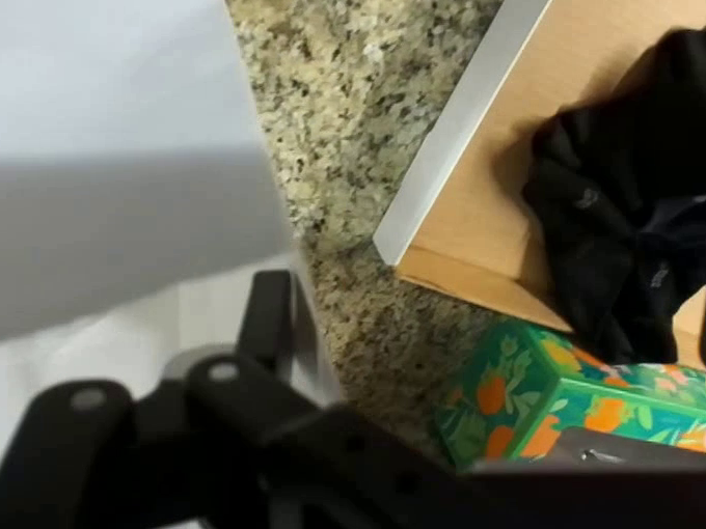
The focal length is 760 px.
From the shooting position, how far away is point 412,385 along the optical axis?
23.70 inches

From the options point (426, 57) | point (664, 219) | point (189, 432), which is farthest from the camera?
point (664, 219)

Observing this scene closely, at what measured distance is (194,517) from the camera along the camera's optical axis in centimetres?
11.9

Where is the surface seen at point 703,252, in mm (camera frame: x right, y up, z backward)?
(253, 9, -548)

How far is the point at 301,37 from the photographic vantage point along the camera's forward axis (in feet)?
1.410

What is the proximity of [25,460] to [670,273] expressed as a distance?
0.560 metres

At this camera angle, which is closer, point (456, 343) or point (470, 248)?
point (470, 248)

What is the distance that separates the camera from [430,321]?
0.572 metres

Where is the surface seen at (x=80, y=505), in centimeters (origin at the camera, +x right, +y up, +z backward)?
(-3.1, -2.8, -8.9)

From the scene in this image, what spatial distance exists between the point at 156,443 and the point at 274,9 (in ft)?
1.143

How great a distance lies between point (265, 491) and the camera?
0.099m

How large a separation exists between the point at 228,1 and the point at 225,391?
1.116ft

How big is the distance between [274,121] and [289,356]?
33.5 centimetres

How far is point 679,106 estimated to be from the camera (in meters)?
0.473

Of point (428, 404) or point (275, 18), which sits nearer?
point (275, 18)

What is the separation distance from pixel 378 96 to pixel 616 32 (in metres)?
0.156

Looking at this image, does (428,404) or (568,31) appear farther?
(428,404)

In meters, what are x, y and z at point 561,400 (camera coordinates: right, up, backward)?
(0.139, -0.091, -0.514)

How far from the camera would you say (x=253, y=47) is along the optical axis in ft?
1.395

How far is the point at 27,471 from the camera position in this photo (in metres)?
0.095

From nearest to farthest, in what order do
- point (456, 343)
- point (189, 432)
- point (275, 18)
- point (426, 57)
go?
point (189, 432), point (275, 18), point (426, 57), point (456, 343)

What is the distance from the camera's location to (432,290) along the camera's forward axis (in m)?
0.557

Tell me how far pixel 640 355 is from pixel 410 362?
17.0cm
